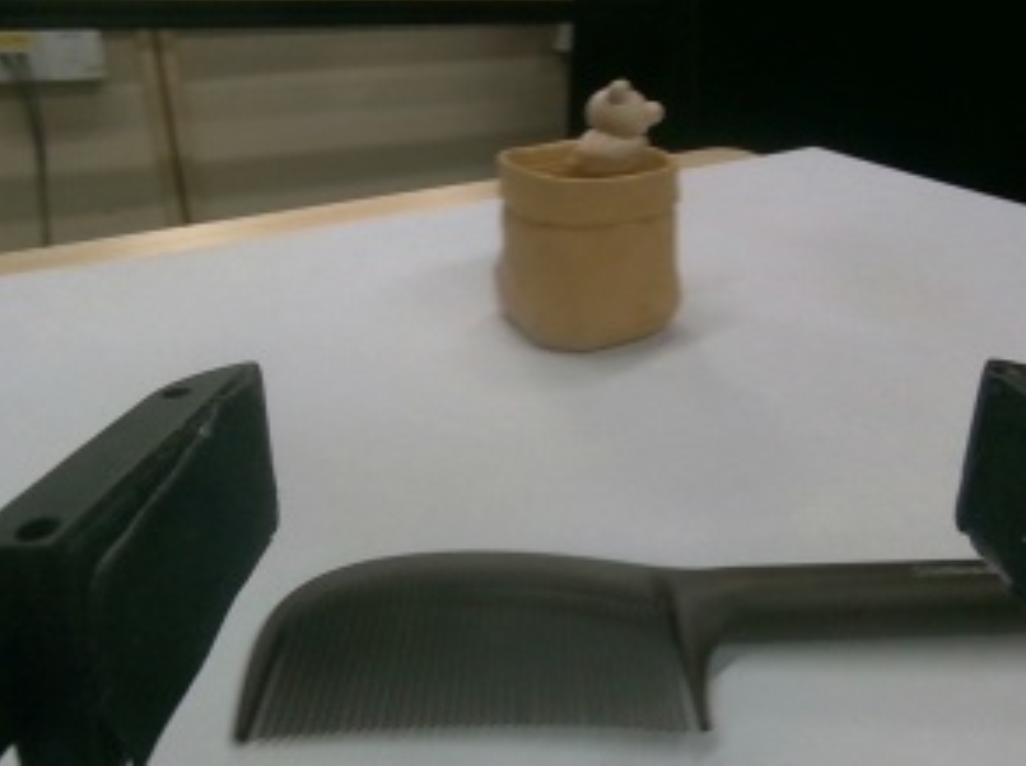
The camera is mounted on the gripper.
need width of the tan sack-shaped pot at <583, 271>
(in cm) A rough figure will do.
7 centimetres
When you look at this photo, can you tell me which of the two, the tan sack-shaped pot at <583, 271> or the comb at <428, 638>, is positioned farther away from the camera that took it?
the tan sack-shaped pot
